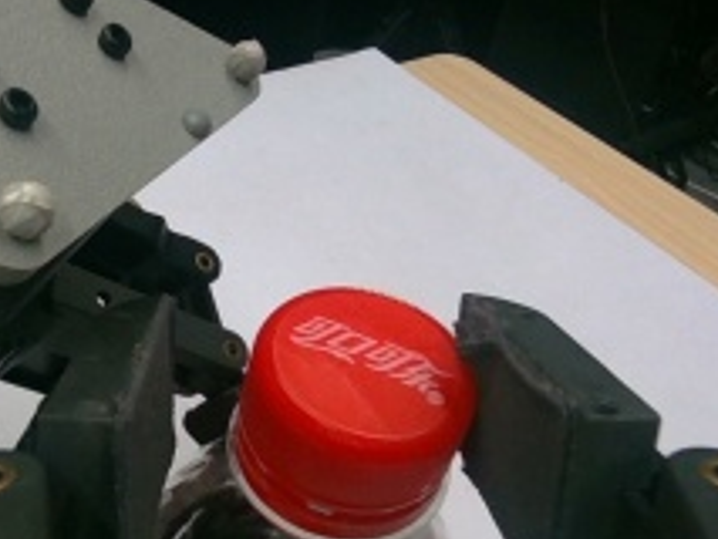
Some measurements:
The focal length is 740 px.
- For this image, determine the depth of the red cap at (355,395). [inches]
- Estimated at 3.6 in.
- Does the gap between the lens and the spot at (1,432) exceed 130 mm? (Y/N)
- Y
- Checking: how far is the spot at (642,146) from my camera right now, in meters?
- About 1.606 m from the camera.
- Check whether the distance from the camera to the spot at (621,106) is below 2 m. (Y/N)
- Y
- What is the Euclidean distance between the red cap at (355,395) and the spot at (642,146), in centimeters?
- Best guess: 164.0 cm.
